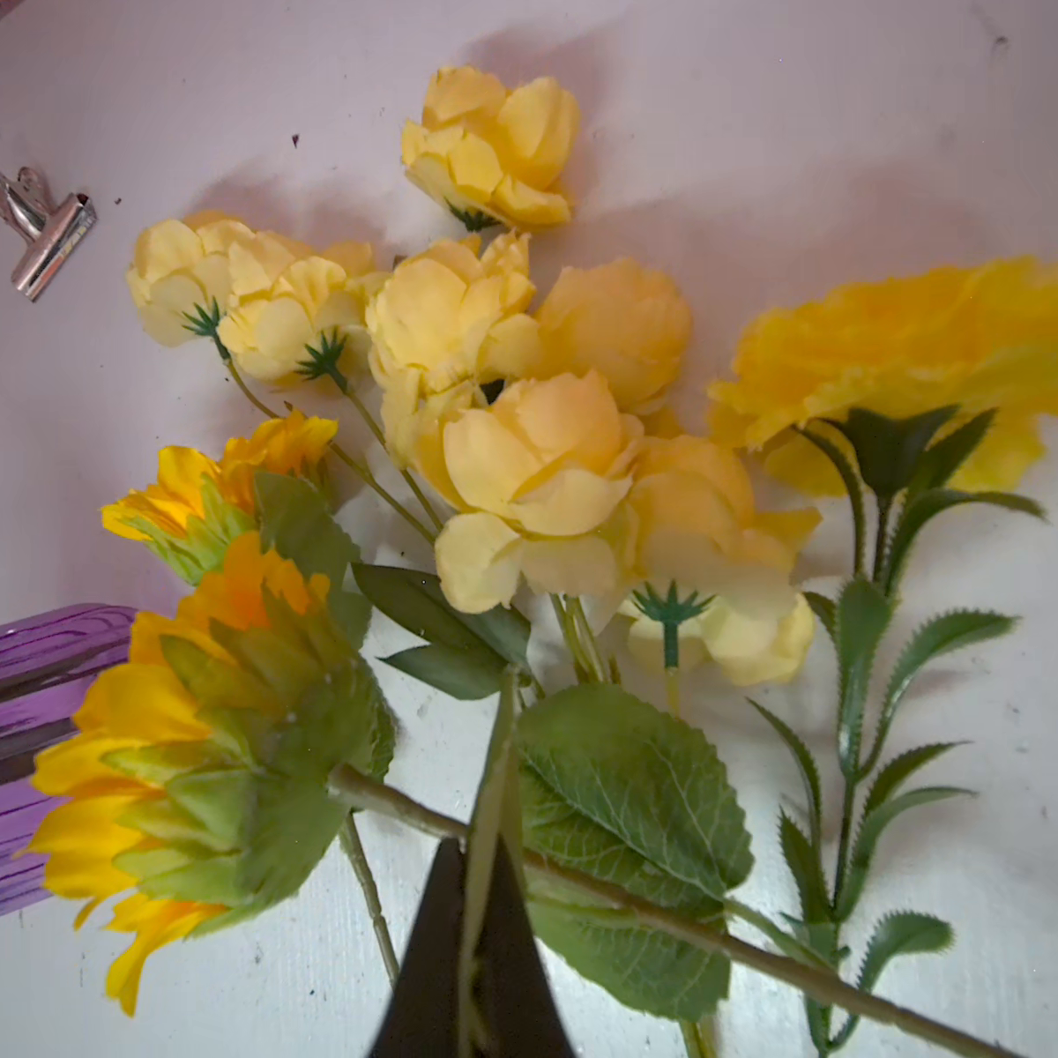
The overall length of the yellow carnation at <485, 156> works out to 52mm.
